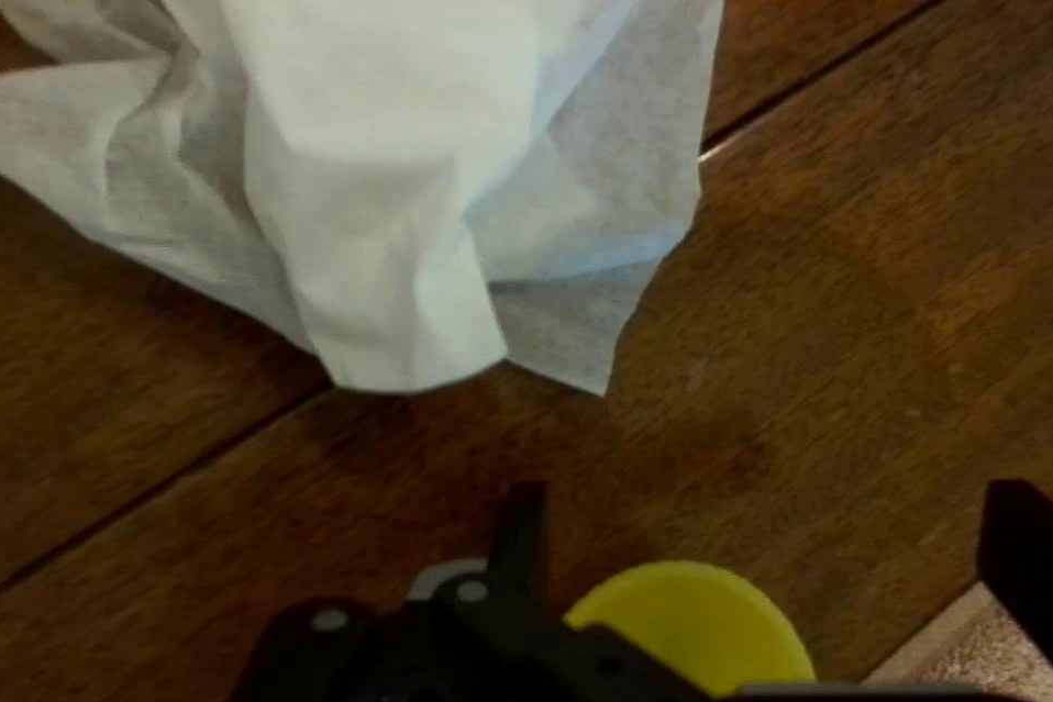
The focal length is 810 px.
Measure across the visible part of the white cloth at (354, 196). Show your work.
Physical size ≈ 11.2 cm
Endpoints: (34, 196), (697, 196)
Size in the image = 697 - 34 = 663 px
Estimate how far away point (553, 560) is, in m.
0.18
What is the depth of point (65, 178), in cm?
11.6
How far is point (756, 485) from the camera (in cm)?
19.3
